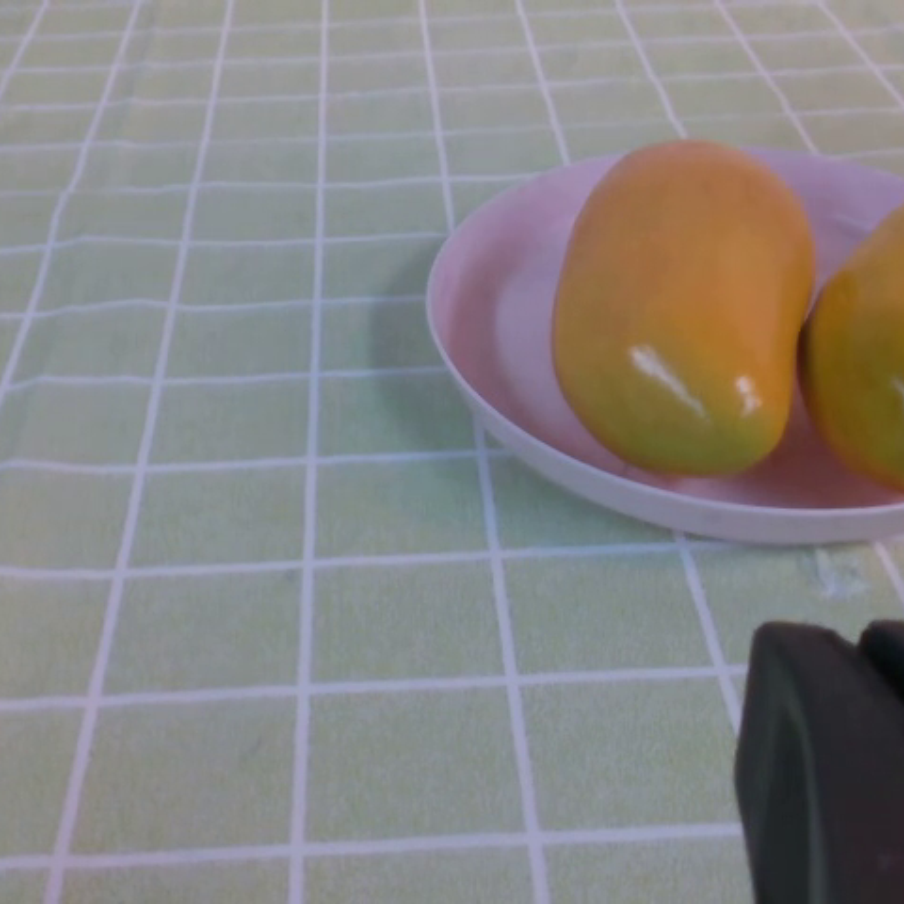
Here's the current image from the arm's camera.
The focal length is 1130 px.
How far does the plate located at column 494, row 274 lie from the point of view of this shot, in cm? 37.6 cm
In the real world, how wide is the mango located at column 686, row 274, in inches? 2.5 in
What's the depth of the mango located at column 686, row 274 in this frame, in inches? 11.0 in
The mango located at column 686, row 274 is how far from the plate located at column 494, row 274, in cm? 10.6 cm
